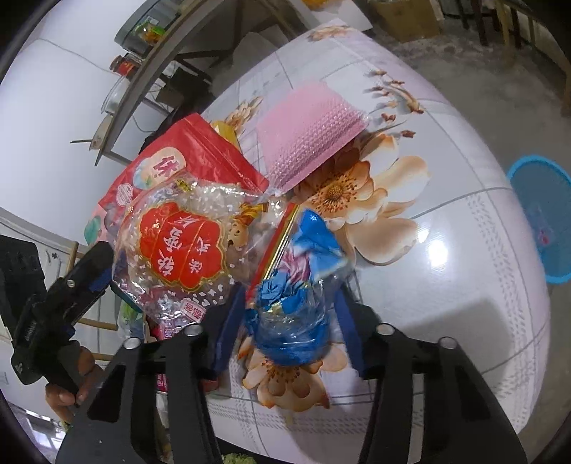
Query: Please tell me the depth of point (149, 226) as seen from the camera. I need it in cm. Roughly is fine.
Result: 12 centimetres
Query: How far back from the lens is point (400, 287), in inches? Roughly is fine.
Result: 4 inches
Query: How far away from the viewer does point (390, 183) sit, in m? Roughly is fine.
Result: 0.12 metres
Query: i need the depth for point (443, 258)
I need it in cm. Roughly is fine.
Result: 9 centimetres
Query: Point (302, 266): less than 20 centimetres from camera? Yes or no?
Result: yes
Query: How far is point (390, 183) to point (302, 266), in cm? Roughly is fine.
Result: 7 centimetres
